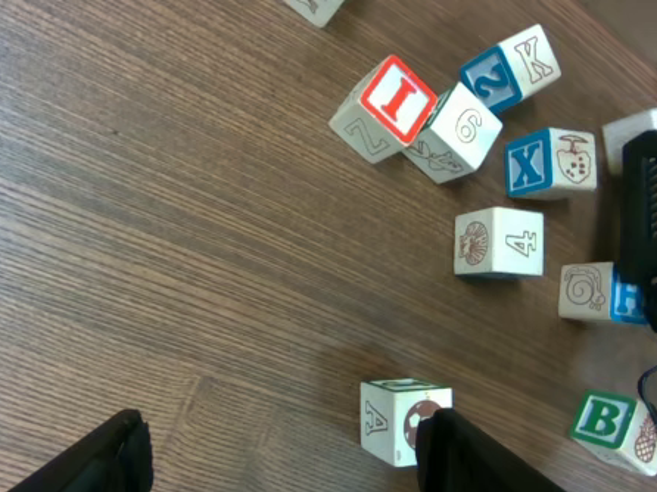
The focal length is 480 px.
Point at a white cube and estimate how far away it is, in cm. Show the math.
Location: (498, 233)
Edges: (498, 208), (498, 277)
Size in the image = 277 − 208 = 69 px
True size ≈ 3.2 cm
Depth = focal length × true size / size in the image = 480 × 3.2 / 69 = 22.3 cm
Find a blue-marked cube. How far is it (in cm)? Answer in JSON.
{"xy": [550, 159], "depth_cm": 23.2}
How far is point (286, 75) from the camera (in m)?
0.219
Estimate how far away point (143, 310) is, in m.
0.191
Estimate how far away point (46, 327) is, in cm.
17.9
